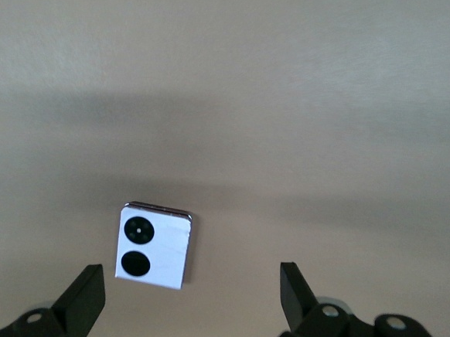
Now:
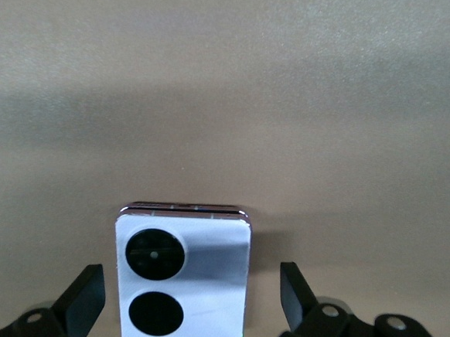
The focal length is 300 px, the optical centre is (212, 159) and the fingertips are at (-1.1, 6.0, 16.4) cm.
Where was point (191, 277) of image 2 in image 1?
[156, 246]
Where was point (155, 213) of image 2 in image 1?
[142, 208]
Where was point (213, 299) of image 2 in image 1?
[166, 260]
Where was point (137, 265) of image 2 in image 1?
[129, 234]
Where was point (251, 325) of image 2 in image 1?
[189, 282]
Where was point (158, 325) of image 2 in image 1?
[136, 269]
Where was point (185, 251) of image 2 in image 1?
[155, 231]
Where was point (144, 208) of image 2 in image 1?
[137, 205]
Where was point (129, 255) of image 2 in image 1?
[126, 228]
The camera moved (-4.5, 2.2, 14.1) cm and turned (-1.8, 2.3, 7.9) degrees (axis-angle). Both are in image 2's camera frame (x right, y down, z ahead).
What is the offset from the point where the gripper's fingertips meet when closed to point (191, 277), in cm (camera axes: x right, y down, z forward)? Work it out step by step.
In image 1: (156, 246)
Lens distortion: small
Without the rotation = (156, 246) rotated by (1.8, -2.3, -7.9) degrees = (156, 244)
Disparity in x = 156 − 191 = -35 px
Pixels from centre = 156 − 212 = -56 px
Depth = (focal length × move right − pixels from centre × move ahead) / disparity = (300 × (-4.5) − (-56) × 14.1) / (-35) = (-1350 − (-789.6)) / (-35) = -560.4 / (-35) = 16.0 cm
Right of the camera = (x − centre x) × depth / focal length = (191 − 212) × 16.0 / 300 = -1.1 cm
Down from the camera = (y − centre y) × depth / focal length = (277 − 159) × 16.0 / 300 = 6.3 cm
Offset = (right, down, depth) − fingertips = (-1.1, 6.3, 16.0) − (-1.1, 6.0, 16.4) = (0.0, 0.3, -0.4) cm
Would closing now pinch that exact spot? yes
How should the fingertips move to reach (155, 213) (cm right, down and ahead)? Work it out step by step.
In image 1: (142, 208)
Lens distortion: small
Without the rotation = (142, 208) rotated by (1.8, -2.3, -7.9) degrees = (136, 209)
Disparity in x = 136 − 155 = -19 px
Pixels from centre = 136 − 212 = -76 px
Depth = (focal length × move right − pixels from centre × move ahead) / disparity = (300 × (-4.5) − (-76) × 14.1) / (-19) = (-1350 − (-1071.6)) / (-19) = -278.4 / (-19) = 14.7 cm
Right of the camera = (x − centre x) × depth / focal length = (155 − 212) × 14.7 / 300 = -2.8 cm
Down from the camera = (y − centre y) × depth / focal length = (213 − 159) × 14.7 / 300 = 2.6 cm
Offset = (right, down, depth) − fingertips = (-2.8, 2.6, 14.7) − (-1.1, 6.0, 16.4) = (-1.7, -3.4, -1.7) cm
Would closing now pinch that exact spot? no
